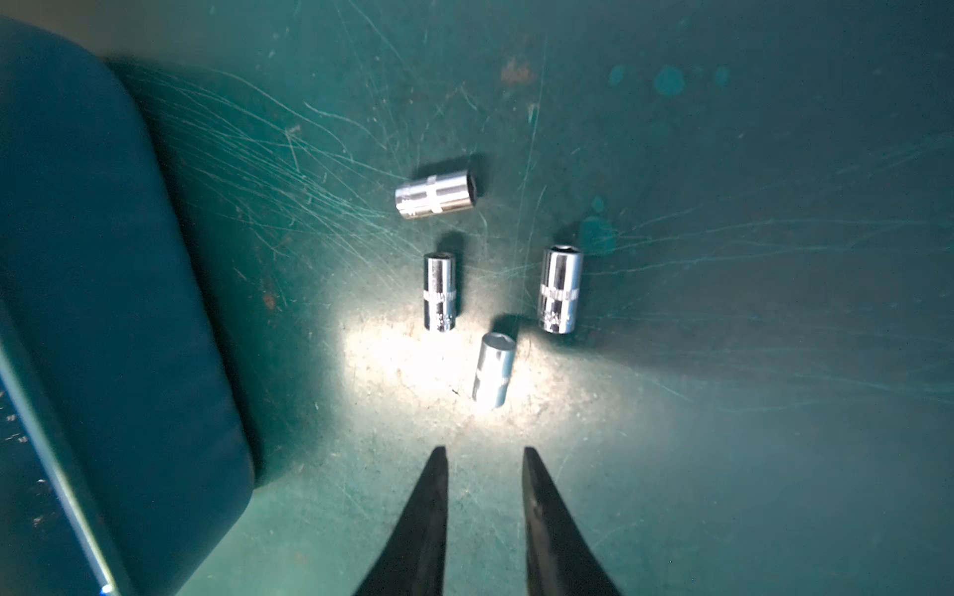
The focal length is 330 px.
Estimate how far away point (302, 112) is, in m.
0.125
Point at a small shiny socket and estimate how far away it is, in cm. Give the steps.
Pixel: (558, 303)
Edge pixels: (540, 287), (578, 291)
Size in the image = √((578 - 540)² + (291 - 287)²) = 38 px
Actual size ≈ 1.2 cm
Depth = focal length × actual size / size in the image = 330 × 1.2 / 38 = 10.4 cm
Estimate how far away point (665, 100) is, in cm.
9.8
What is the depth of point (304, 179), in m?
0.131
